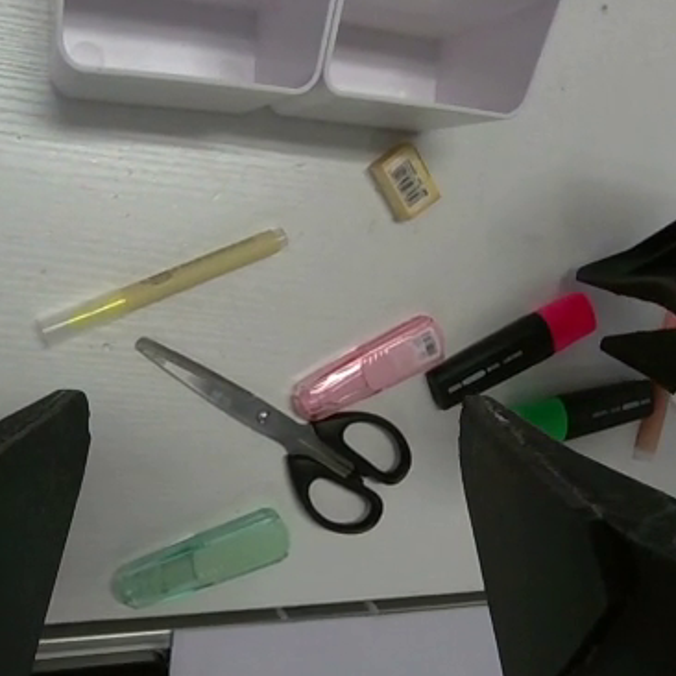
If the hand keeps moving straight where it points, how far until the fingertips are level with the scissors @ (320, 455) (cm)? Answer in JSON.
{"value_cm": 10.4}
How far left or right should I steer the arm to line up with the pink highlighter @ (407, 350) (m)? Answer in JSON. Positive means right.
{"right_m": 0.061}
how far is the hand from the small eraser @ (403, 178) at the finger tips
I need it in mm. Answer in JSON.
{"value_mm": 235}
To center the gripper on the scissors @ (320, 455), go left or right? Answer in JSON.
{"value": "right"}
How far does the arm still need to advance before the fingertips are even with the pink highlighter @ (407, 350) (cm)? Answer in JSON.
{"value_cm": 14.6}
